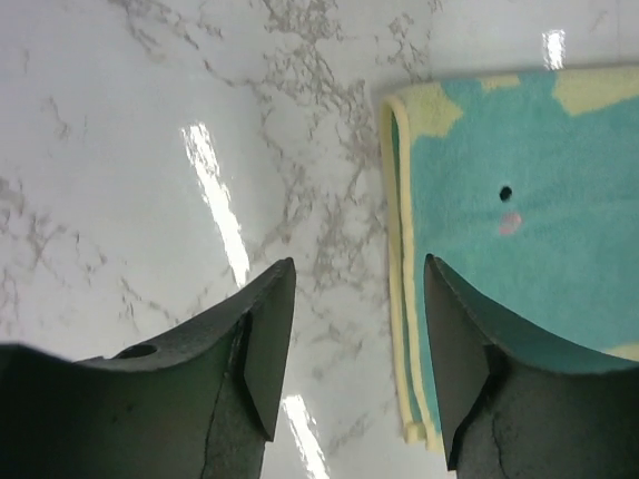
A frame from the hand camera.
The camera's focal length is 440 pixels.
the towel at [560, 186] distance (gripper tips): 0.16 metres.
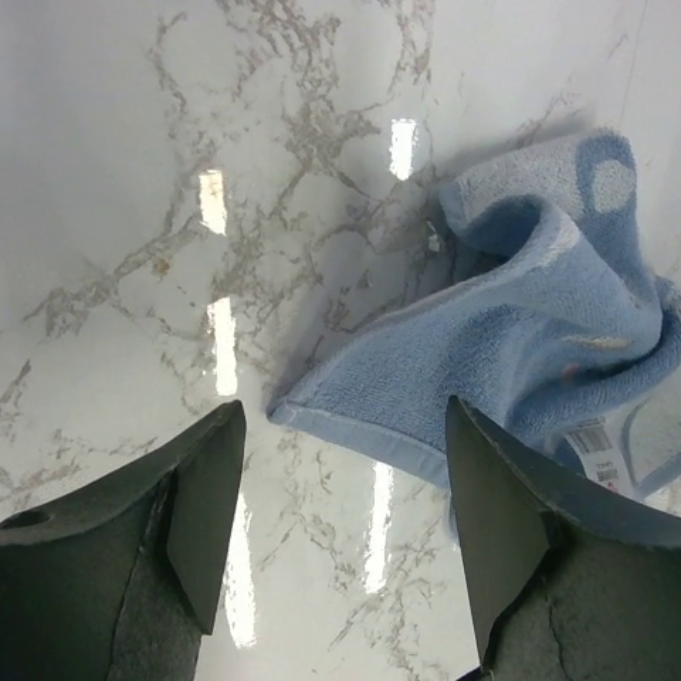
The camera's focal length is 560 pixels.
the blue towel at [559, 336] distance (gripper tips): 0.12 metres.
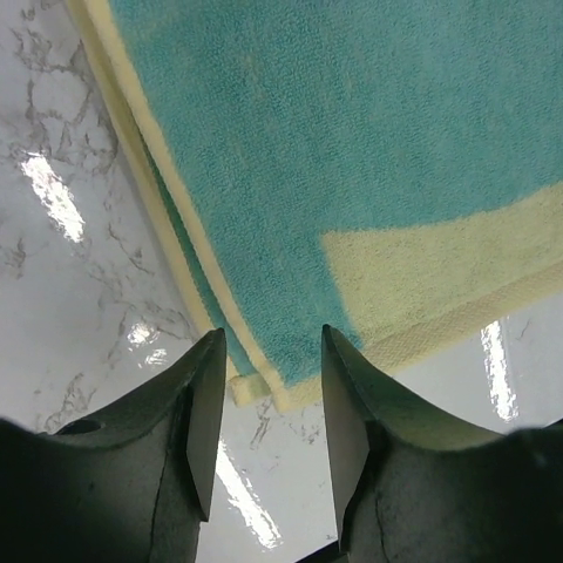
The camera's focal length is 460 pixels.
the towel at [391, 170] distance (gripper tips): 0.08 metres.
